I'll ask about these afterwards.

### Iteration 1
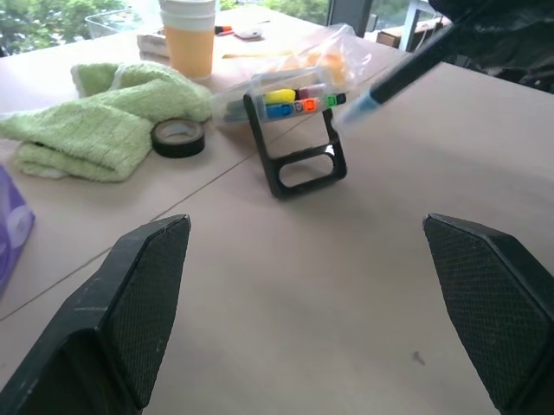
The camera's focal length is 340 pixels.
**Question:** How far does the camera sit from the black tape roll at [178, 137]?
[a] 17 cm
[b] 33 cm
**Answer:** [b] 33 cm

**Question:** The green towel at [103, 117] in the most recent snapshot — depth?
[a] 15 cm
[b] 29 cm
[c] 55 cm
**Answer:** [b] 29 cm

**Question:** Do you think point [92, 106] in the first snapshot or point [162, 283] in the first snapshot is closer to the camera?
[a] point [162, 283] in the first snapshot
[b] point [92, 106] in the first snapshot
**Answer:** [a] point [162, 283] in the first snapshot


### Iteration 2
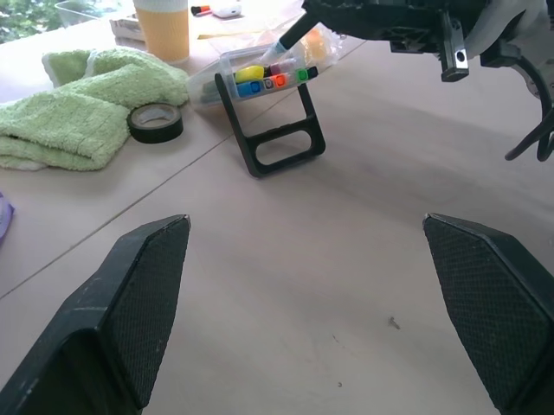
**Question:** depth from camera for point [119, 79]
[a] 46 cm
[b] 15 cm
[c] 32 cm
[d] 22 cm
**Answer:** [c] 32 cm

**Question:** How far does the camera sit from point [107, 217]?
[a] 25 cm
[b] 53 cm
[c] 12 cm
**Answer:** [a] 25 cm

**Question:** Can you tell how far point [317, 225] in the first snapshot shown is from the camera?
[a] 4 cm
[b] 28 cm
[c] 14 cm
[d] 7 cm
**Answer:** [b] 28 cm

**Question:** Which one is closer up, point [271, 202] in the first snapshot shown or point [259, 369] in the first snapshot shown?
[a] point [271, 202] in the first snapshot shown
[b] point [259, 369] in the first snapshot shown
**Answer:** [b] point [259, 369] in the first snapshot shown

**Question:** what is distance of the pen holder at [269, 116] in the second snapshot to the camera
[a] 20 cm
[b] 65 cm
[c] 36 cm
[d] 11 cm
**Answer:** [c] 36 cm

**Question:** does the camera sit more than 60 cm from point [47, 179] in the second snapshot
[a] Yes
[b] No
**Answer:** [b] No

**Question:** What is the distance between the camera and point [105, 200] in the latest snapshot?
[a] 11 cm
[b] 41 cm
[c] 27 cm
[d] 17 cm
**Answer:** [c] 27 cm

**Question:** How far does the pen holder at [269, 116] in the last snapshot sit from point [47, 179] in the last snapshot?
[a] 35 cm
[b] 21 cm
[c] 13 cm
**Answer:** [b] 21 cm

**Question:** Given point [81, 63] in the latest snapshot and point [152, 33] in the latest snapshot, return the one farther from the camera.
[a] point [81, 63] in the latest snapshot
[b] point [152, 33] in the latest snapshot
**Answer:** [b] point [152, 33] in the latest snapshot

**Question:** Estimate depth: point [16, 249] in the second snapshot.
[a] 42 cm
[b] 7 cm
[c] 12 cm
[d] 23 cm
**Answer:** [d] 23 cm

